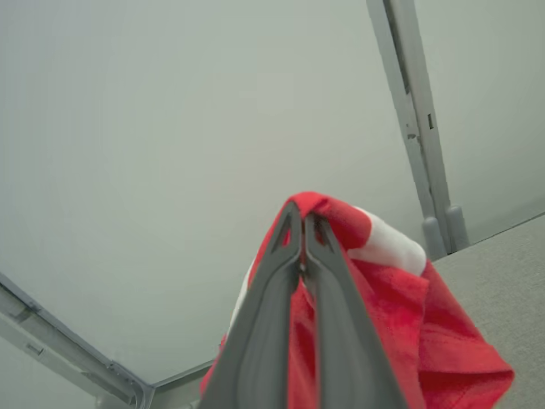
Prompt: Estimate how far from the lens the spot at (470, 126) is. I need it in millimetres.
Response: It's 557 mm away.

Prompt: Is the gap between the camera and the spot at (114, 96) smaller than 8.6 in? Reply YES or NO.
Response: NO

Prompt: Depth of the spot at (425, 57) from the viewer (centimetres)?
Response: Depth: 50 cm.

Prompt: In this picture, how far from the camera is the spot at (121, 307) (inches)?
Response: Somewhere near 29 in.

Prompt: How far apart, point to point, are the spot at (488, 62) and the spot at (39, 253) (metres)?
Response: Close to 1.04 m.

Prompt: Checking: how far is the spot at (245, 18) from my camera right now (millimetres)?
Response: 458 mm.

